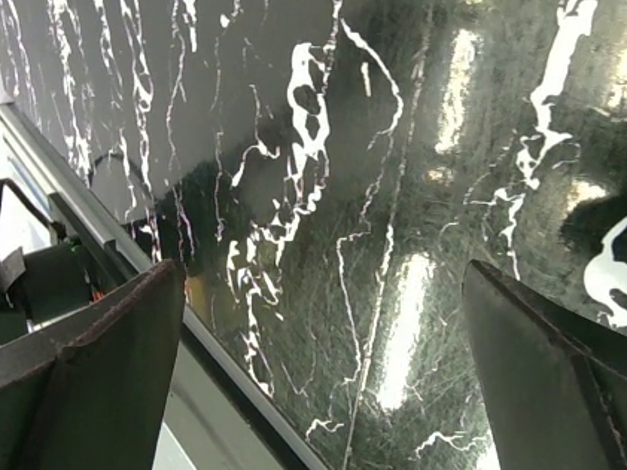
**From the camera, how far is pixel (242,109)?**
It's about 0.261 m away.

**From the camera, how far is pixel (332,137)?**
It's about 0.216 m away.

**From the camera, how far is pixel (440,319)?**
It's about 0.201 m away.

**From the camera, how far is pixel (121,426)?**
It's about 0.107 m away.

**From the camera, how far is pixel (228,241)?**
It's about 0.313 m away.

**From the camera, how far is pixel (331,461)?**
It's about 0.297 m away.

